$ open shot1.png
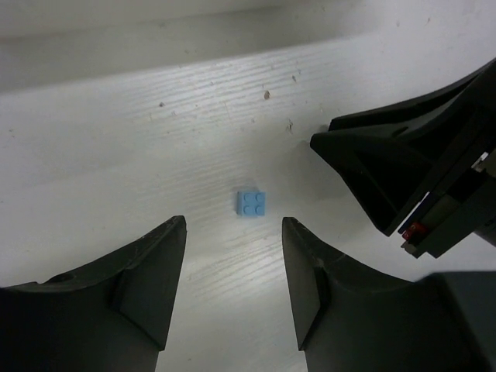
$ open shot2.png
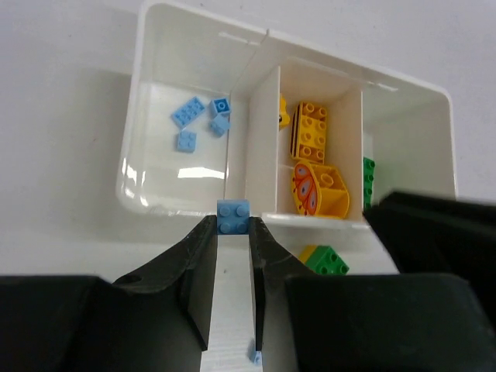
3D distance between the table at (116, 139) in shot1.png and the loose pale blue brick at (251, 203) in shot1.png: 3.6 inches
